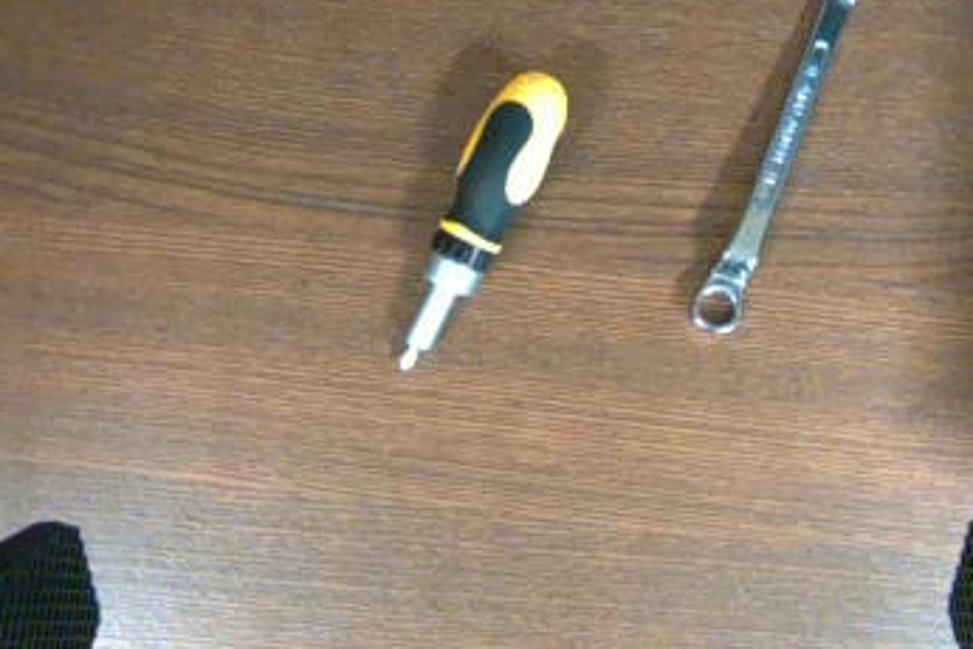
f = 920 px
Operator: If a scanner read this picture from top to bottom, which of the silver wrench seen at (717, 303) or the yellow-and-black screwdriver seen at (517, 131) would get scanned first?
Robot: the yellow-and-black screwdriver
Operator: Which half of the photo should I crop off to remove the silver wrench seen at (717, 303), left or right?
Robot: right
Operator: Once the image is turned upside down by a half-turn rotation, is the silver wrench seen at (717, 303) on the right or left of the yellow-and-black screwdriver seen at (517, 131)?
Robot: left
